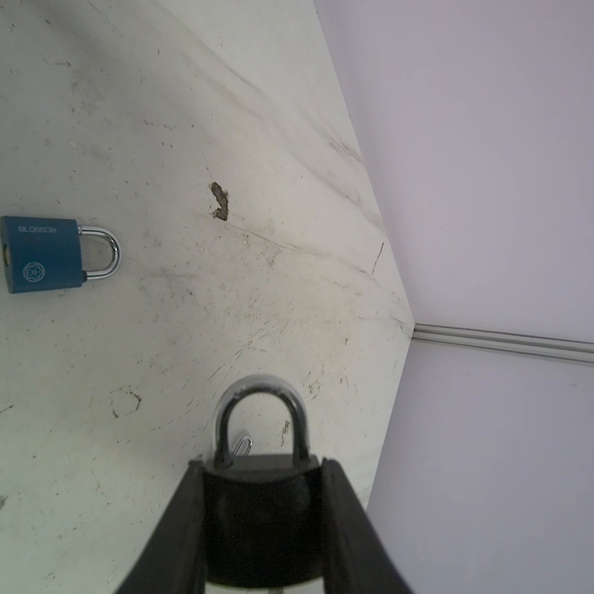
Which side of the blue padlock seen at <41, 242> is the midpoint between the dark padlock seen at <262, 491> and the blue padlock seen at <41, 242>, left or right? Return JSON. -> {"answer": "right"}
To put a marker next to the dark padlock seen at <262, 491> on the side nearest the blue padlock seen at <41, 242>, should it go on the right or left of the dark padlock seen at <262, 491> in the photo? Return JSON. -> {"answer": "left"}
